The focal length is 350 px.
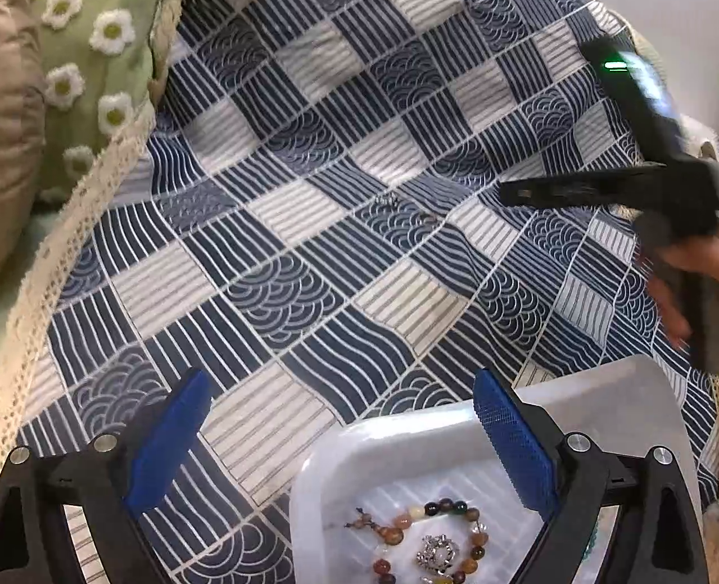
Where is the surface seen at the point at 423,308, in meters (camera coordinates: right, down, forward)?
(0.052, 0.014, 0.282)

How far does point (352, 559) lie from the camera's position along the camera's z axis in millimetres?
158

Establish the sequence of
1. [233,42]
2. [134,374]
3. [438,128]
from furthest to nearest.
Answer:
[438,128] → [233,42] → [134,374]

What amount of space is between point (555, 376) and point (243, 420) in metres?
0.251

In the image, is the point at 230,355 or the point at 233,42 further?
the point at 233,42

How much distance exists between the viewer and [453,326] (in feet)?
0.903

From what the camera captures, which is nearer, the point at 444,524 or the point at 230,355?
the point at 444,524

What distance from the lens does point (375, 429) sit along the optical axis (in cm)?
14.8

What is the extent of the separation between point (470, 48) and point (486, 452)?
419 millimetres

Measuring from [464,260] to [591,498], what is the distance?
0.289m

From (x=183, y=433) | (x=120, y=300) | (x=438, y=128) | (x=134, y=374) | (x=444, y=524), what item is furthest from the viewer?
(x=438, y=128)

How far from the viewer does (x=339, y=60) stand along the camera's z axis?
0.325 metres

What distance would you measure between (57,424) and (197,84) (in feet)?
1.208

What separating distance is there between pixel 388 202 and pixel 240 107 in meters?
0.206

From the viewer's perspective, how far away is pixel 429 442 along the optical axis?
6.07 inches

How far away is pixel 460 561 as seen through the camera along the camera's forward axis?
16.3 centimetres

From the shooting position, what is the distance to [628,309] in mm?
328

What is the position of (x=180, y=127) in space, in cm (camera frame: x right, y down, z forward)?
(-20.7, -19.1, 33.2)

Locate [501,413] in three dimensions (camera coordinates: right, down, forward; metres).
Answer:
(0.043, 0.037, 0.094)

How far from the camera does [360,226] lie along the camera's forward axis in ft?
1.086

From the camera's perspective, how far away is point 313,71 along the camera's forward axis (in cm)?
33.0

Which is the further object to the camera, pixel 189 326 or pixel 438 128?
pixel 438 128

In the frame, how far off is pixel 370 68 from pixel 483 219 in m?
0.217
